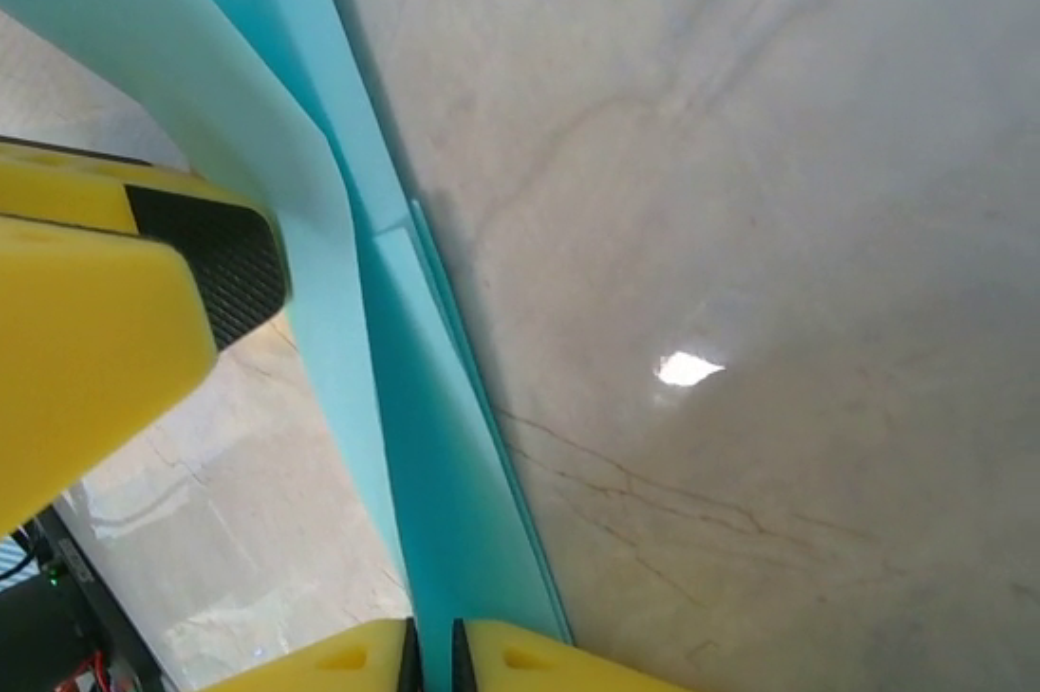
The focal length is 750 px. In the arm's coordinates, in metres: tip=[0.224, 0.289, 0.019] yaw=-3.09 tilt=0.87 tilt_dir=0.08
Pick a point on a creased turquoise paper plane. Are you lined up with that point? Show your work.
Creased turquoise paper plane: at (173, 8)
Going straight down, the gripper lands at: (435, 657)
Error right in the image: about -0.045 m
Error up in the image: about 0.072 m
Image right, in the arm's axes = (cos(yaw), sin(yaw)) = (cos(-3.09), sin(-3.09)) = (-0.999, -0.052)
Image up, in the arm's axes = (-sin(yaw), cos(yaw)) = (0.052, -0.999)
Move = error right * image right + error up * image up = -0.045 * (-0.999, -0.052) + 0.072 * (0.052, -0.999) = (0.049, -0.070) m
Target = tip + move = (0.224, 0.289) + (0.049, -0.070) = (0.273, 0.219) m
Length of the move = sqrt(0.049^2 + (-0.070)^2) = 0.085 m
Lined up (within 0.02 m)? 0.085 >= 0.02, so no
